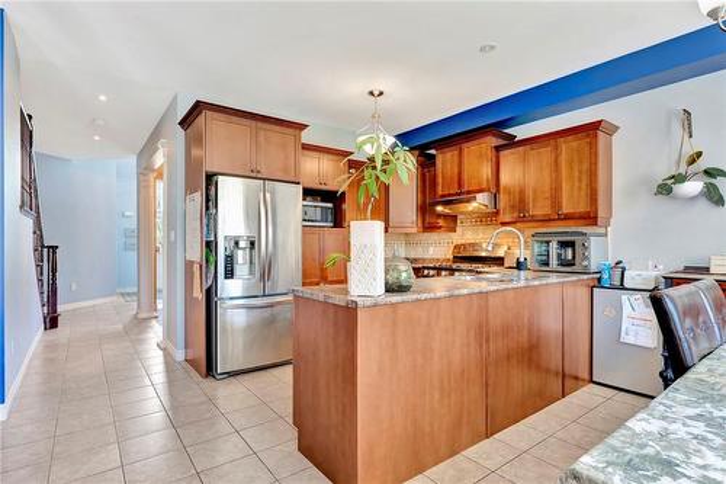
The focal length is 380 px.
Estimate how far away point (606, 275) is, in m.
3.246
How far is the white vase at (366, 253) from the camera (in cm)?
188.4
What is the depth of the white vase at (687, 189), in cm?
303.7
